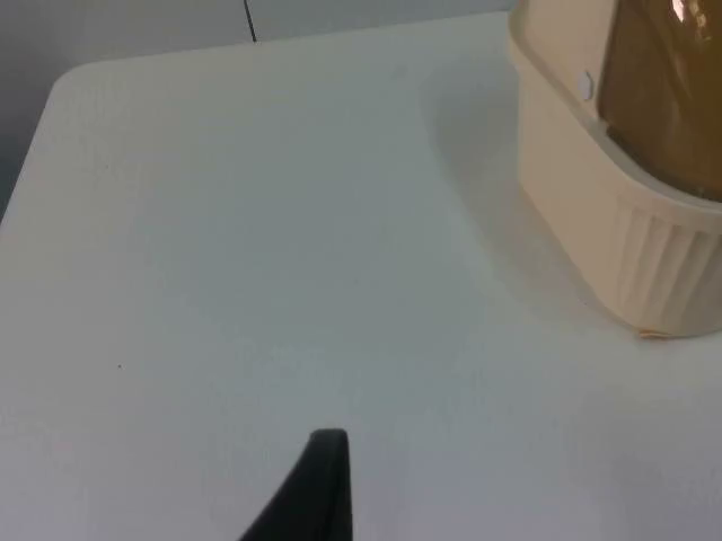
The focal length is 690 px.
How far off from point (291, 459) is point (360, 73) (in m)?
0.417

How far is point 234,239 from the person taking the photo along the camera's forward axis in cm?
54.6

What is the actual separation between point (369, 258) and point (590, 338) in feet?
0.548

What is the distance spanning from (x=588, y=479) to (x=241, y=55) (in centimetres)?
54.9

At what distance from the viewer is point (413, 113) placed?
2.091ft

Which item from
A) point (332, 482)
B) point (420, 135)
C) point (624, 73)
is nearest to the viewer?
point (332, 482)

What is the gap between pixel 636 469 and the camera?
393 mm

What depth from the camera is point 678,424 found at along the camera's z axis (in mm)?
410

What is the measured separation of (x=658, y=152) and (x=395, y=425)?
217 mm

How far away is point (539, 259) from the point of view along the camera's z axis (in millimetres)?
504

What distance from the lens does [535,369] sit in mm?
442

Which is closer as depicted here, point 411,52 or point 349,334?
point 349,334

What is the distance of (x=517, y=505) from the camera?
385mm

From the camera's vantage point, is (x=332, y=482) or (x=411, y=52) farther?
(x=411, y=52)

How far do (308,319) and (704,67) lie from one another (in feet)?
0.931

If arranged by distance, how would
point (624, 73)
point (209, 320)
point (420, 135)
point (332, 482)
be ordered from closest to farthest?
point (332, 482) → point (624, 73) → point (209, 320) → point (420, 135)

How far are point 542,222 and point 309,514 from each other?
0.445 meters

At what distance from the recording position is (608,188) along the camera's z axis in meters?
0.405

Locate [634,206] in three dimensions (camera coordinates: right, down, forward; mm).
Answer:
(150, -43, 390)

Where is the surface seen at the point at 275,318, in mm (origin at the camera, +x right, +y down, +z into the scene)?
(-63, 25, 488)

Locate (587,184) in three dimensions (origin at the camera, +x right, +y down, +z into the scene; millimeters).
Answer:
(140, -62, 438)

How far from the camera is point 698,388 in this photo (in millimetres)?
424

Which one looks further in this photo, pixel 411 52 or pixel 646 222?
pixel 411 52
